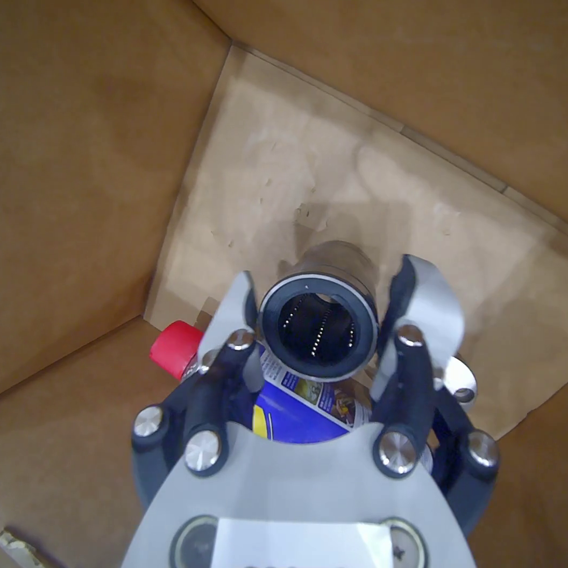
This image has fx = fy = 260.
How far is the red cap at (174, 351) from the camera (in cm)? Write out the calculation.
Physical size ≈ 3.2 cm
Edges: (163, 369), (192, 326)
Apparent size = √((192 - 163)² + (369 - 326)²) = 52 px
Distance = focal length · physical size / apparent size = 260 · 3.2 / 52 = 16.0 cm
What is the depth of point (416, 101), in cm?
9.7
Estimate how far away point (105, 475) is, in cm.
12.2
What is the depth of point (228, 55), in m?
0.143
